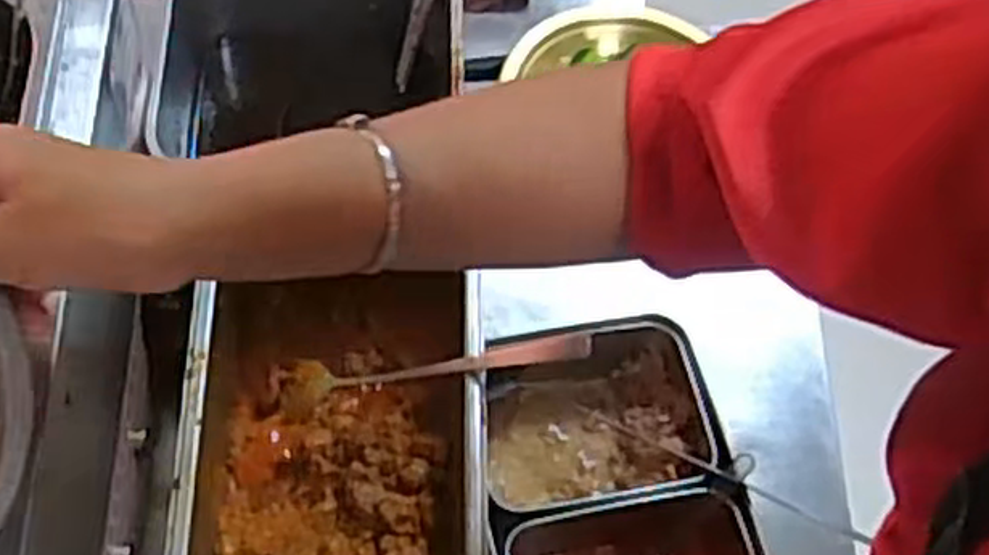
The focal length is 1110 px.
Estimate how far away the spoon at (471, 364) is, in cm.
61.6
